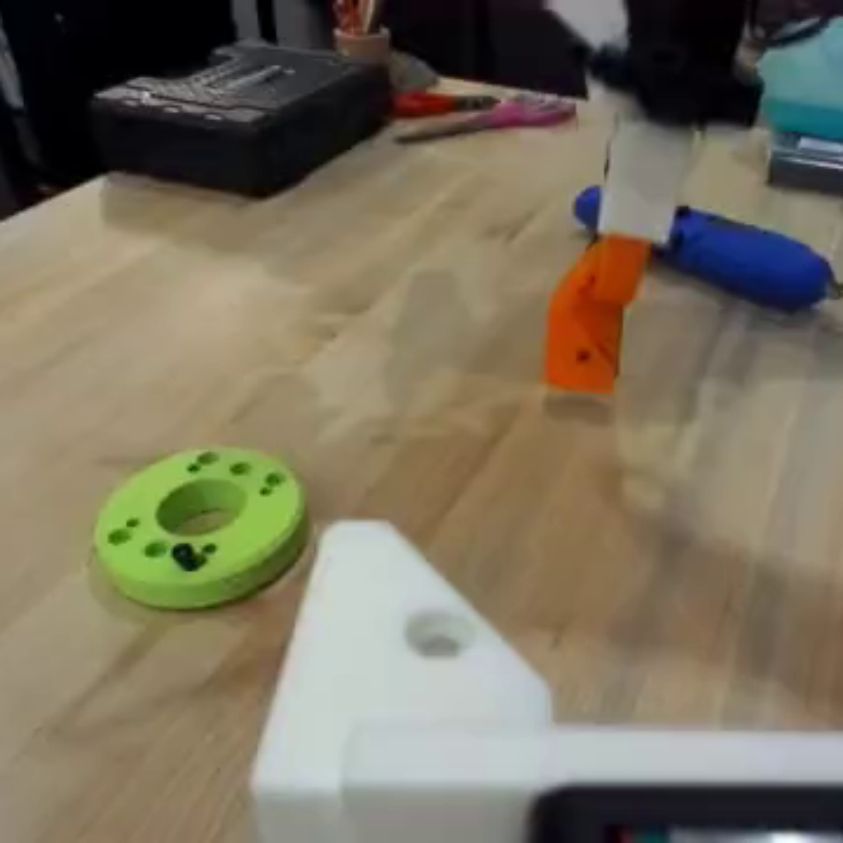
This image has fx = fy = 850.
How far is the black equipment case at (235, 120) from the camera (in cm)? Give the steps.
Real size ≈ 25.4 cm
Opposite edges: (92, 120), (385, 120)
Size in pixels = 385 - 92 = 293 px
Depth = focal length * real size / size in pixels = 850 * 25.4 / 293 = 73.7 cm
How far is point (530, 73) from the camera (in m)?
1.643
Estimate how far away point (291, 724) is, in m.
0.121
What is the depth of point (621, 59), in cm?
34.4
